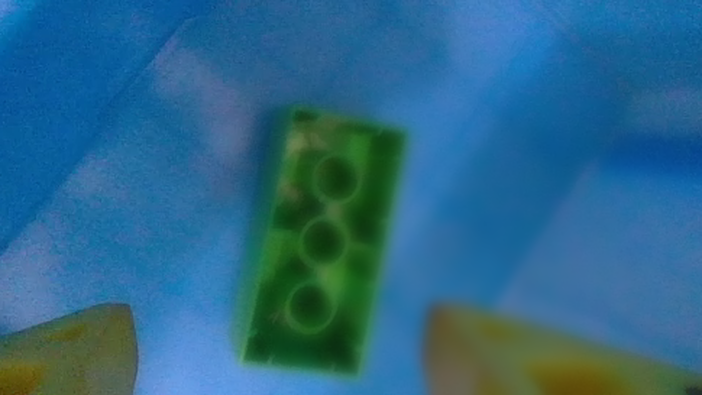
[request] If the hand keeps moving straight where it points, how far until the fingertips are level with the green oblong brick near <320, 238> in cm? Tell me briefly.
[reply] 5.1cm.
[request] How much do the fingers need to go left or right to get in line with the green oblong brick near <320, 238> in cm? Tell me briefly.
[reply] Approximately 1.1cm right.
